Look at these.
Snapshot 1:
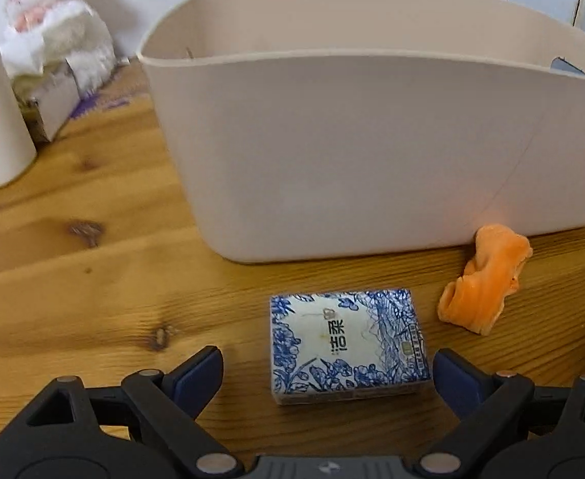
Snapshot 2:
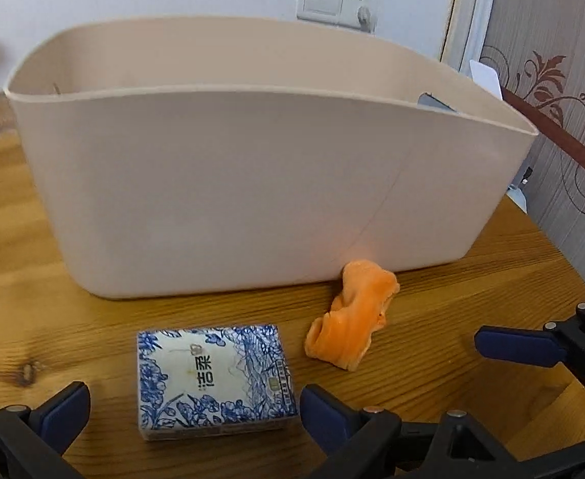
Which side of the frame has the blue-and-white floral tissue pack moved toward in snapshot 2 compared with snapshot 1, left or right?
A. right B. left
B
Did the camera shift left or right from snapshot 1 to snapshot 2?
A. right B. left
A
